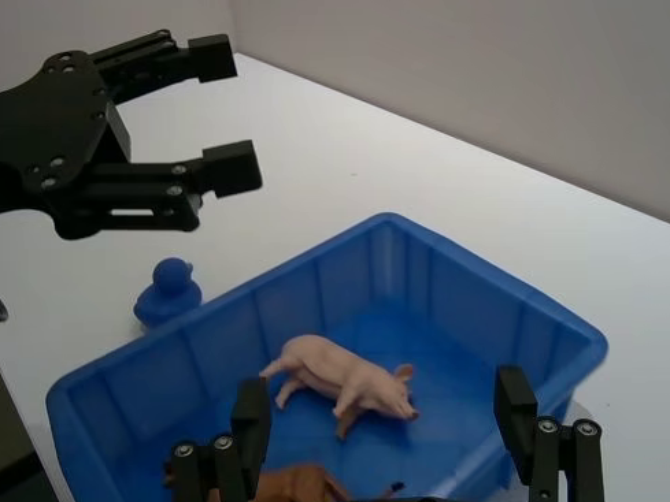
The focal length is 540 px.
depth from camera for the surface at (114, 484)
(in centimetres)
Estimated at 23.7 cm.
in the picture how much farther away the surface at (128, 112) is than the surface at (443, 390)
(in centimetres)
Just about 41.0 cm.
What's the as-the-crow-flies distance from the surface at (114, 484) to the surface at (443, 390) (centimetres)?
The distance is about 19.5 cm.
